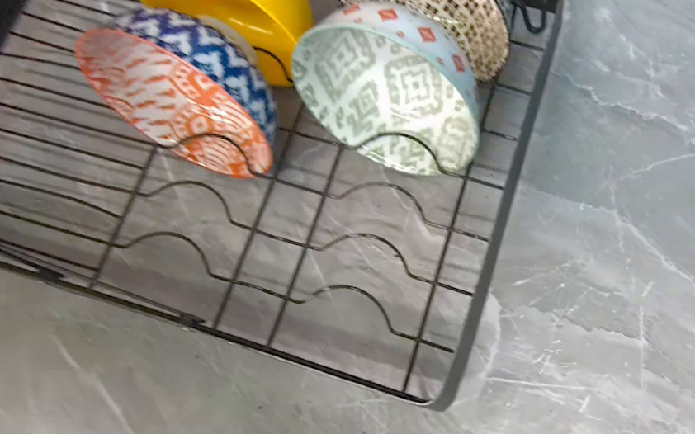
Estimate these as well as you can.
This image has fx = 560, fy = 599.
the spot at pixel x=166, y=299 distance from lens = 426 millimetres
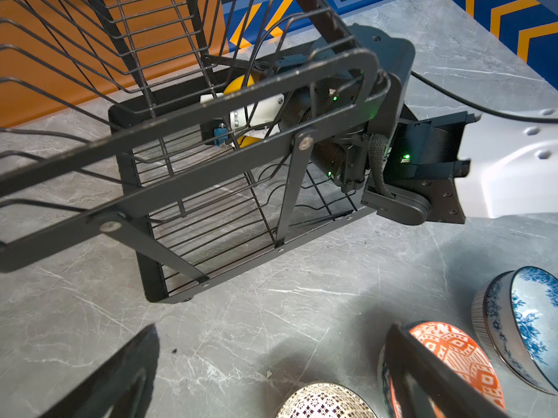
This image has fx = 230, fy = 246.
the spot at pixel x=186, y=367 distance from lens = 289 millimetres
